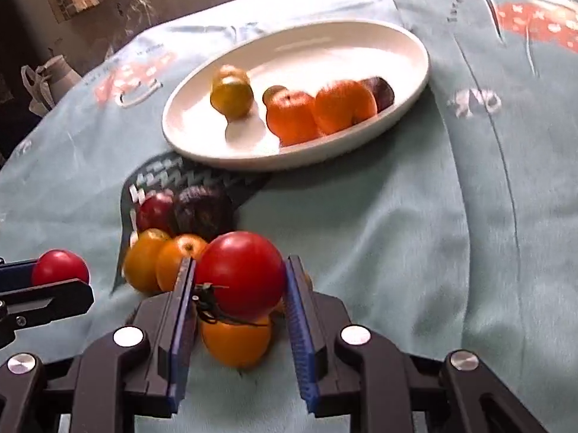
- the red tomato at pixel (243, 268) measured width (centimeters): 2.9
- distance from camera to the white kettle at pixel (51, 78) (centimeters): 102.1
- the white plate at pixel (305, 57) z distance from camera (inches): 15.4
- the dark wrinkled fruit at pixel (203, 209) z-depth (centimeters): 23.3
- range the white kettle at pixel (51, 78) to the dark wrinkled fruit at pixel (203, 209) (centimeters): 103.6
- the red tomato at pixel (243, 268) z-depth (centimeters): 10.5
